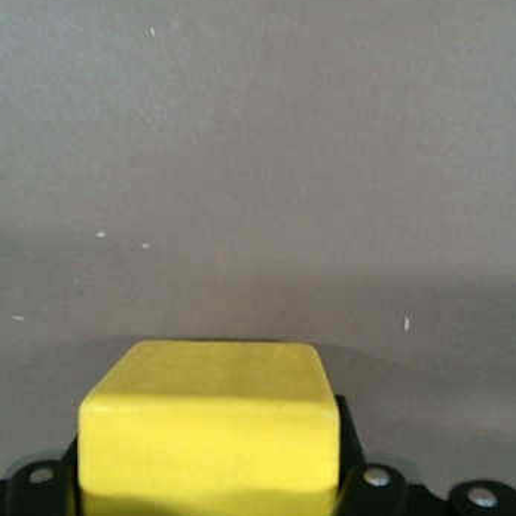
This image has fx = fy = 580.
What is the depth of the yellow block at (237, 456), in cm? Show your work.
True span: about 4.8 cm
Edge pixels: (81, 456), (338, 456)
Apparent span = 338 - 81 = 257 px
Distance from the camera = focal length * true span / apparent span = 580 * 4.8 / 257 = 10.8 cm
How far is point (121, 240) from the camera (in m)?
0.164
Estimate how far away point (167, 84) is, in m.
0.160
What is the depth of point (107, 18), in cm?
16.0
